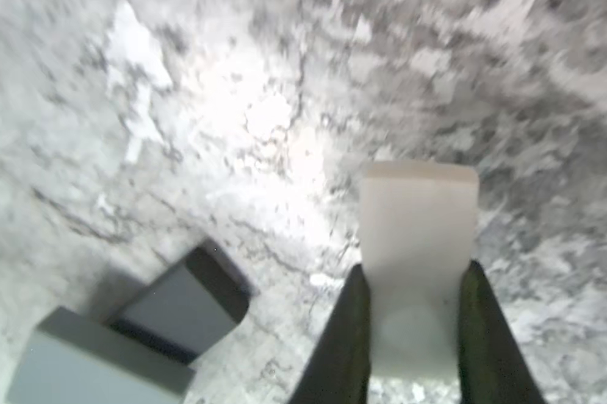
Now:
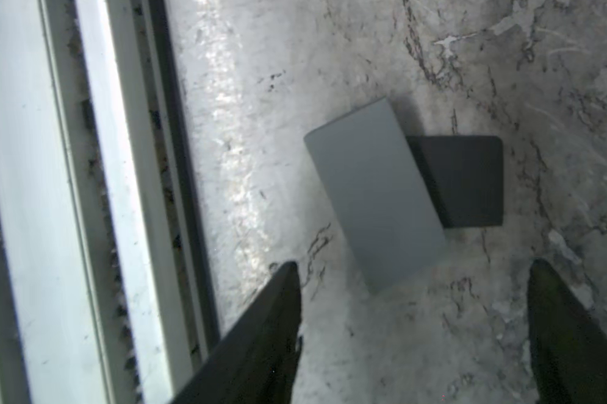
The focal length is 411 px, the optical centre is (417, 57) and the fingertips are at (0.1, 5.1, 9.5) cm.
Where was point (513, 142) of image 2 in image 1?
[222, 234]
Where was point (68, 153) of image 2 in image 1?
out of view
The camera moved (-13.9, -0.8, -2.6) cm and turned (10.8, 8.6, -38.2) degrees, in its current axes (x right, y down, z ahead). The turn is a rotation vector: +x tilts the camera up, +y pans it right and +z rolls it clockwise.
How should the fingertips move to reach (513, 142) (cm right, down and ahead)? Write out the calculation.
Same point in image 1: (222, 234)
Lens distortion: small
With the camera's turn undone = (222, 234) rotated by (-10.8, -8.6, 38.2) degrees = (14, 135)
Parallax in x = 14 - 513 = -499 px
Pixels from centre = 14 - 417 = -403 px
Depth = (focal length × move right - pixels from centre × move ahead) / parallax = (411 × (-13.9) - (-403) × (-2.6)) / (-499) = (-5712.9 - 1047.8) / (-499) = -6760.7 / (-499) = 13.5 cm
Right of the camera ≈ 3.2 cm
Down from the camera ≈ 2.6 cm
Offset = (right, down, depth) - fingertips = (3.2, 2.6, 13.5) - (0.1, 5.1, 9.5) = (3.1, -2.5, 4.0) cm
Would closing now pinch that exact spot? no
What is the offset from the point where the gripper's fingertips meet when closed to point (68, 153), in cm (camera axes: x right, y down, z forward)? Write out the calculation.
Same point in image 1: out of view, so can't triangulate
Depth by eye ≈ 12.3 cm
Right of the camera ≈ -10.5 cm
Down from the camera ≈ 2.7 cm
Offset = (right, down, depth) - fingertips = (-10.5, 2.7, 12.3) - (0.1, 5.1, 9.5) = (-10.6, -2.4, 2.8) cm
Would closing now pinch that exact spot? no
